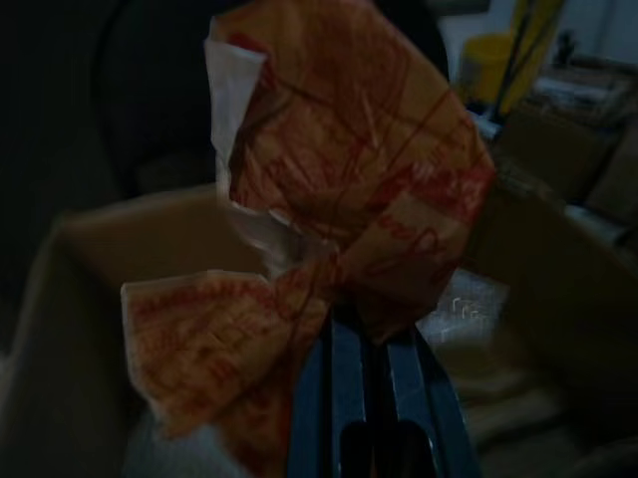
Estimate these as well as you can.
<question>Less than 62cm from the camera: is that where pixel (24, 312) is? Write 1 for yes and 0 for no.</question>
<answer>1</answer>
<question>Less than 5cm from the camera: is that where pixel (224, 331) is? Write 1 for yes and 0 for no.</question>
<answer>0</answer>
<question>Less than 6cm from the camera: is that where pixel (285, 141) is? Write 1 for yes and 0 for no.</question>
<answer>0</answer>
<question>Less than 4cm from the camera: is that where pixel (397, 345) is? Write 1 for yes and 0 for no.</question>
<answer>0</answer>
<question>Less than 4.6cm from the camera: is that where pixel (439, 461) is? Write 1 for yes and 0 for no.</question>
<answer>0</answer>
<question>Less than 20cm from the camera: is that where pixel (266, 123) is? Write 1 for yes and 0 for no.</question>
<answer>1</answer>
